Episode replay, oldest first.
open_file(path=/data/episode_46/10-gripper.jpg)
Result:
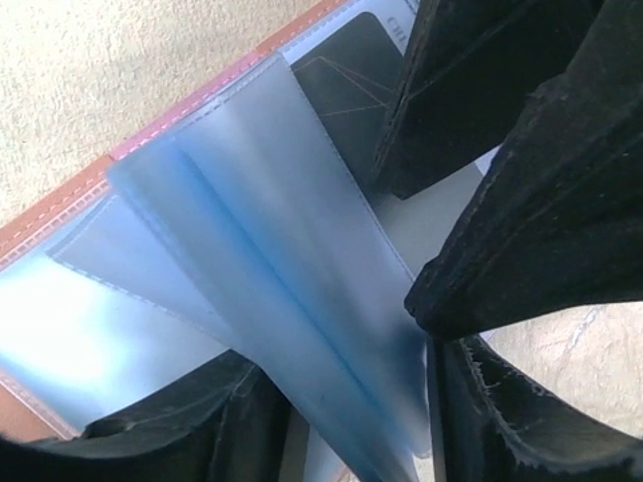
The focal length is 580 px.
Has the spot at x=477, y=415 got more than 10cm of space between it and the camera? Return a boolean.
False
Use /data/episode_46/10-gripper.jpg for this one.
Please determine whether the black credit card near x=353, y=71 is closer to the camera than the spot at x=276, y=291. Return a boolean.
False
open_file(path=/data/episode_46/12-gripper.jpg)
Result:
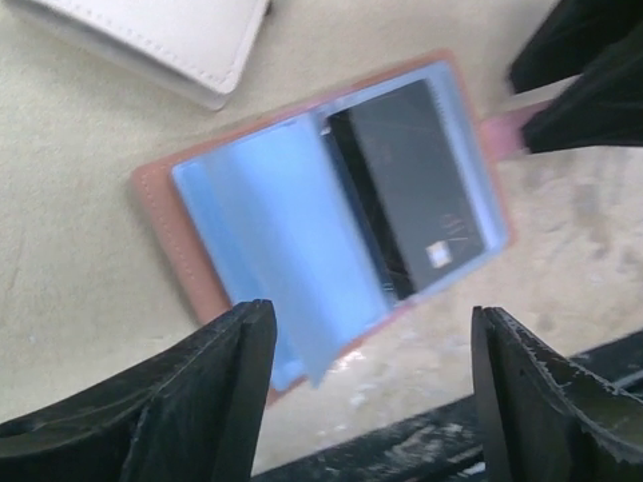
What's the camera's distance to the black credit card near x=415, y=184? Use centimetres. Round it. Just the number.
25
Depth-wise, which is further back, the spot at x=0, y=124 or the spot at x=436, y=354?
spot at x=436, y=354
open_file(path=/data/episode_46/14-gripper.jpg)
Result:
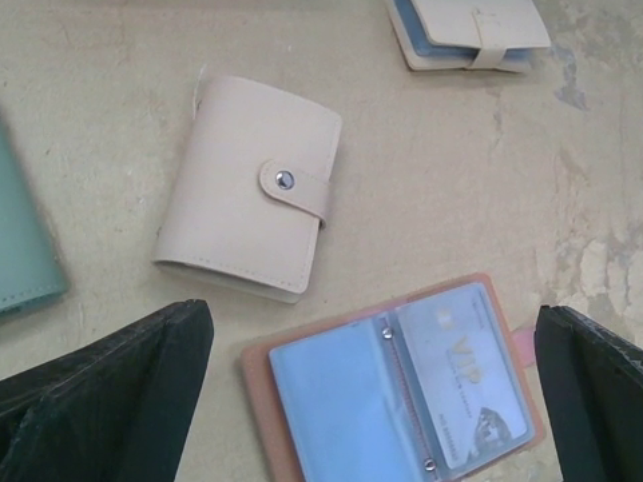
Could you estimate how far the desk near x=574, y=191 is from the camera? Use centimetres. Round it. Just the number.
40
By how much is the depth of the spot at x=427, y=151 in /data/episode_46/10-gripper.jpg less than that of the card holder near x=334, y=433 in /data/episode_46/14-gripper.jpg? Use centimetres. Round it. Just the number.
16
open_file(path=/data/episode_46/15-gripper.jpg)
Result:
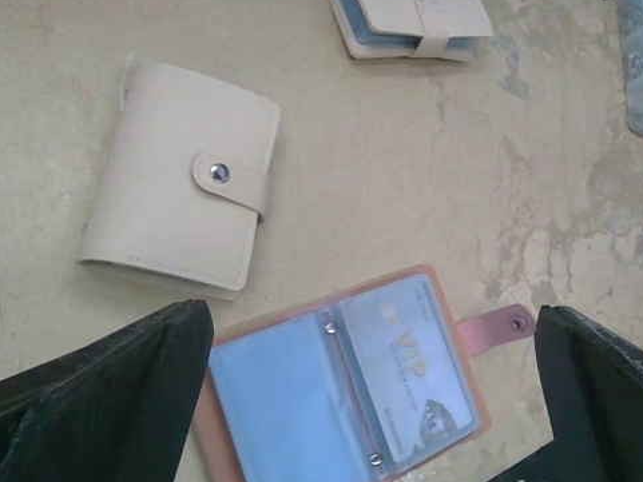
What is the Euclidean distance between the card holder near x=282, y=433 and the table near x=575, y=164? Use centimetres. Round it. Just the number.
31
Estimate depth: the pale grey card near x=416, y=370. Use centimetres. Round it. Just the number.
32
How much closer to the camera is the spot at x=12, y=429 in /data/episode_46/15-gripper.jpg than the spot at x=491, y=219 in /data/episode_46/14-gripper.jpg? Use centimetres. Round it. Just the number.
29
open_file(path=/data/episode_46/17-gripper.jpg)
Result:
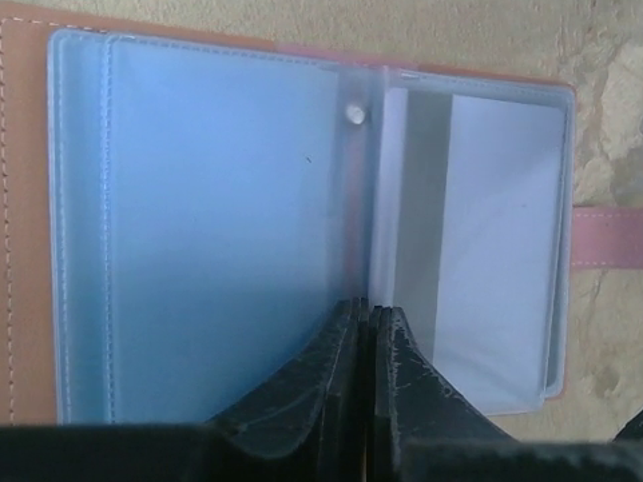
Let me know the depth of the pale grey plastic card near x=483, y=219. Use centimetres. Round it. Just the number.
15
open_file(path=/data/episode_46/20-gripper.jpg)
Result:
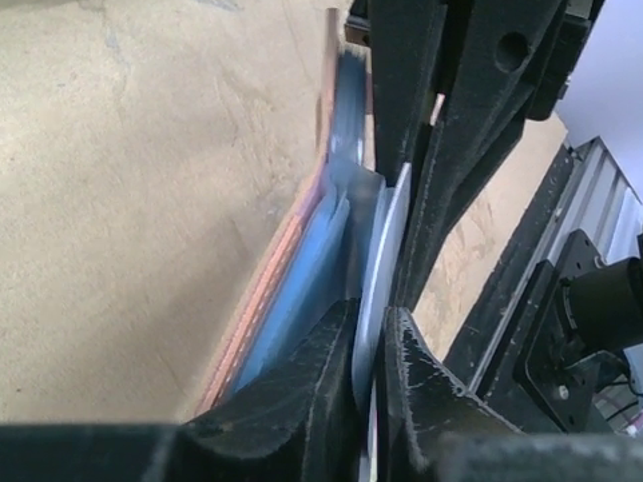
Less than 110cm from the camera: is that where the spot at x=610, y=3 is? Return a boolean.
True
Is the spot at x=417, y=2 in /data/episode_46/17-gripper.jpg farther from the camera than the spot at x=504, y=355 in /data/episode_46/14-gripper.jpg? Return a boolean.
False
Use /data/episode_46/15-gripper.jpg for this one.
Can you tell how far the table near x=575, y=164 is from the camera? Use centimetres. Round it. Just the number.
44
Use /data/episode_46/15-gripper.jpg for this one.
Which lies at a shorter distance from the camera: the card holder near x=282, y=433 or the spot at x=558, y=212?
card holder near x=282, y=433
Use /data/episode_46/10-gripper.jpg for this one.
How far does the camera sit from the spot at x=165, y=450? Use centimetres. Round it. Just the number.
6
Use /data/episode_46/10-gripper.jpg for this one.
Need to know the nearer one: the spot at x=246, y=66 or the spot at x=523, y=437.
spot at x=523, y=437
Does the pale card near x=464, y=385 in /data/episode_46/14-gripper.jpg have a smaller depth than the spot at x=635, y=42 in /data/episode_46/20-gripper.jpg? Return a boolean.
True
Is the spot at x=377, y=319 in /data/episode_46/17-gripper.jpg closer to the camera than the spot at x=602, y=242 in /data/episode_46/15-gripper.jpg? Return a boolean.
True
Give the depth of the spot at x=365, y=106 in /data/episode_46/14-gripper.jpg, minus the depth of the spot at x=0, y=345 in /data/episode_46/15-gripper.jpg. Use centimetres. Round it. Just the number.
10
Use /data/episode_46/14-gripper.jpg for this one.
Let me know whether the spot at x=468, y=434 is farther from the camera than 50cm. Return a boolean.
False
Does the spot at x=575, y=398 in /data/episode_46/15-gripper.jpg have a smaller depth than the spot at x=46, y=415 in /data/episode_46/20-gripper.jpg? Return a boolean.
True
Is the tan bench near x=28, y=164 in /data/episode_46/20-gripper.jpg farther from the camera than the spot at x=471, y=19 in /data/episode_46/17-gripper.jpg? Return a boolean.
True
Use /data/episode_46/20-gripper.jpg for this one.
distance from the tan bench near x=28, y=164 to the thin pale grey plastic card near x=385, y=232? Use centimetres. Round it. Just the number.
16
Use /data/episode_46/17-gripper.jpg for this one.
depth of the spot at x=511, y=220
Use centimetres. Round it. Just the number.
16
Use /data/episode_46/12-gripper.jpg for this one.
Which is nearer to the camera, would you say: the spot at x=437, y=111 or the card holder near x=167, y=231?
card holder near x=167, y=231
